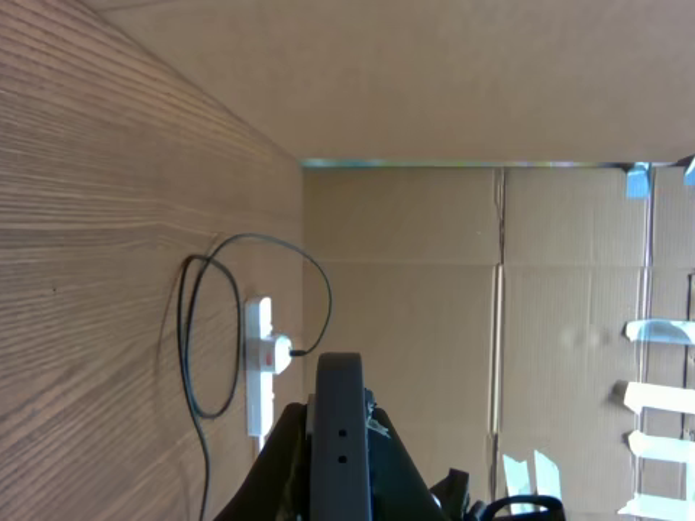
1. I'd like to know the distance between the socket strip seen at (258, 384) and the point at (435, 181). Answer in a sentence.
distance from the socket strip seen at (258, 384) to the point at (435, 181) is roughly 23.5 inches
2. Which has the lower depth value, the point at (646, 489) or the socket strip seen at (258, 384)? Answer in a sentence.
Out of the point at (646, 489) and the socket strip seen at (258, 384), closest to the camera is the socket strip seen at (258, 384).
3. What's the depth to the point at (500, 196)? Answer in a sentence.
From the viewpoint of this photo, the point at (500, 196) is 40.4 inches away.
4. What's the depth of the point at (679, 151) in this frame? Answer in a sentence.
Looking through the camera, the point at (679, 151) is about 33.8 inches away.
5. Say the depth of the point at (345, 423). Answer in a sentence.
Relative to the camera, the point at (345, 423) sits at a depth of 2.7 inches.
